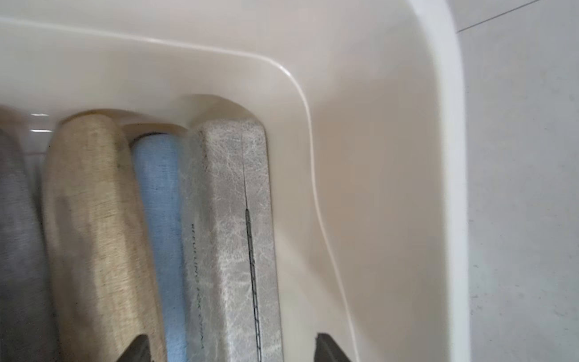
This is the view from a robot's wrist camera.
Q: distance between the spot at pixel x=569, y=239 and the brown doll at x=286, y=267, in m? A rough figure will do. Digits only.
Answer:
Not in the image
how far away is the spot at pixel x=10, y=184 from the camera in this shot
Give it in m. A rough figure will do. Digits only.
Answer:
0.13
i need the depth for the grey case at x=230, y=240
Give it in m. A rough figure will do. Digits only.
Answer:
0.14
